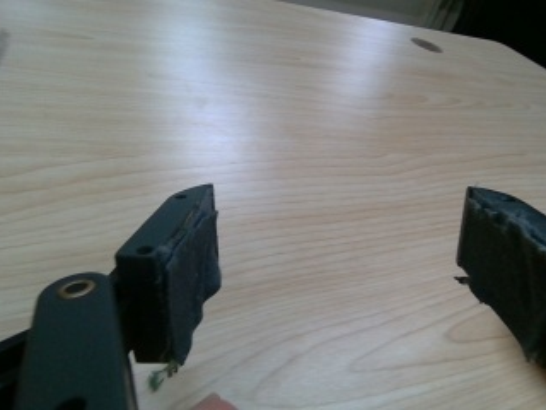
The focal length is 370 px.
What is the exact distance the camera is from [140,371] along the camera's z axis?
0.114 metres

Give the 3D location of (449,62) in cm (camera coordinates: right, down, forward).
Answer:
(23.6, -19.1, 47.6)

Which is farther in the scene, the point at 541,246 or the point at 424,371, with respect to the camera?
the point at 424,371

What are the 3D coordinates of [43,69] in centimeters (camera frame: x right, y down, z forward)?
(-14.0, -8.3, 23.8)

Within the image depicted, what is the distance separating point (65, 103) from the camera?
218mm

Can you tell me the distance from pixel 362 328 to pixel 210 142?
0.442 ft

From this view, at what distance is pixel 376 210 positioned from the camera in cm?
20.8

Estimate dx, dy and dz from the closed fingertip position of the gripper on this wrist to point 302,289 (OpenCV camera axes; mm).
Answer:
(-6, 34, 48)

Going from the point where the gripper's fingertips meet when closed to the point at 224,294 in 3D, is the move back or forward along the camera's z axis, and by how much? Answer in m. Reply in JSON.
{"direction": "forward", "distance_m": 0.038}

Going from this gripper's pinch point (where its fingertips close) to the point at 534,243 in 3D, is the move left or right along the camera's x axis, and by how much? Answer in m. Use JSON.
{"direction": "right", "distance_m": 0.034}

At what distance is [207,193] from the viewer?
0.097 metres

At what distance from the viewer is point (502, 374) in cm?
14.7

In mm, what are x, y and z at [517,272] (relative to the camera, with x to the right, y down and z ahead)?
(52, 14, 75)

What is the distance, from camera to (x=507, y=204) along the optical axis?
0.084m

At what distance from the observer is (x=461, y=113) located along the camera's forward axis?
13.75 inches

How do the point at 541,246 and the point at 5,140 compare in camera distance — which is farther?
the point at 5,140

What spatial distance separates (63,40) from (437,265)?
0.289 m

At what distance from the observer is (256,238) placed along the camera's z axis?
17.4cm

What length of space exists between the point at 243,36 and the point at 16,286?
302 mm

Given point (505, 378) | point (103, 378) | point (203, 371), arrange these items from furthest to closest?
point (505, 378) > point (203, 371) > point (103, 378)

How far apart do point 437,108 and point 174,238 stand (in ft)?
1.104

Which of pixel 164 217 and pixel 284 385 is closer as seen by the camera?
pixel 164 217

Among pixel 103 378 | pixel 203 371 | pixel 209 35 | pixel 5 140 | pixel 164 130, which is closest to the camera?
pixel 103 378

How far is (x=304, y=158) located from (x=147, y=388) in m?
0.155

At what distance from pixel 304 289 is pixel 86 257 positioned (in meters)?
0.087

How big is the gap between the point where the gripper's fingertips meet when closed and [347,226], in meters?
0.086

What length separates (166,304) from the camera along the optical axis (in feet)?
0.235
